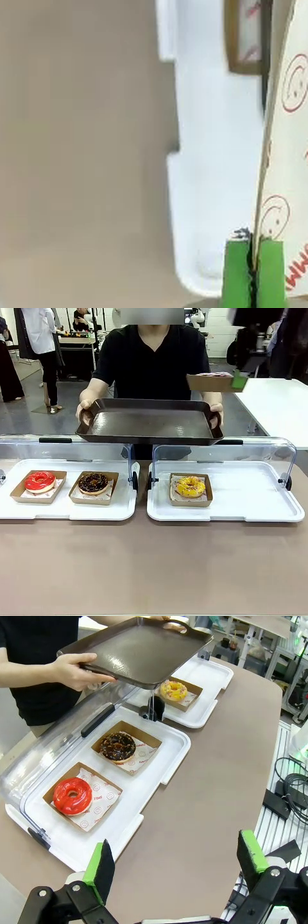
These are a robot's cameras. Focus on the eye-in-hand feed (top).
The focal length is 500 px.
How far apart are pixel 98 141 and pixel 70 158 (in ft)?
0.124

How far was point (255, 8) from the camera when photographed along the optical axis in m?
0.491

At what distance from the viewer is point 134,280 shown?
60.9 cm

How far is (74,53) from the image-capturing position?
52.1 centimetres

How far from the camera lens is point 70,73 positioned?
0.528 meters

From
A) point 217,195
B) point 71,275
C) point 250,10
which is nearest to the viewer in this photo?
point 250,10

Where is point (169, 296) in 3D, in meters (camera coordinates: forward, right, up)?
(0.614, 0.016, -0.177)

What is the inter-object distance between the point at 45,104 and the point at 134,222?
0.168 m

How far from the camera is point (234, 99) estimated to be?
52.4cm

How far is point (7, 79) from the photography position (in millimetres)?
533

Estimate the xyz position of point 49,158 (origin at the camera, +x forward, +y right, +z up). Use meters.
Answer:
(0.560, -0.118, -0.005)

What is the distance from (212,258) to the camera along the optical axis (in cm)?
58.7

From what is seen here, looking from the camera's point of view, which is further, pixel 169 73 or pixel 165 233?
pixel 165 233

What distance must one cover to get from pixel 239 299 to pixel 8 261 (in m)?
0.541

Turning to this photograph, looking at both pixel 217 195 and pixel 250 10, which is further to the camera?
pixel 217 195

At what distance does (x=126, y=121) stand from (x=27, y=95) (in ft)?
0.369

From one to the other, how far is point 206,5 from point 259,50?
7.1 cm

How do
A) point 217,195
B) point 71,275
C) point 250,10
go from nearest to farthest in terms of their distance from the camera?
point 250,10 < point 217,195 < point 71,275

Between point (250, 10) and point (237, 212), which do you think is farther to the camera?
point (237, 212)

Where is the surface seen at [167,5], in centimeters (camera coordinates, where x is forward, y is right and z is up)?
(47.7, 1.1, 14.5)

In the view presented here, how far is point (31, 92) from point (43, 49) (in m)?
0.049

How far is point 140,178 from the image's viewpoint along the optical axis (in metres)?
0.564

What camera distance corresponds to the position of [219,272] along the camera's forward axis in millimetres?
589
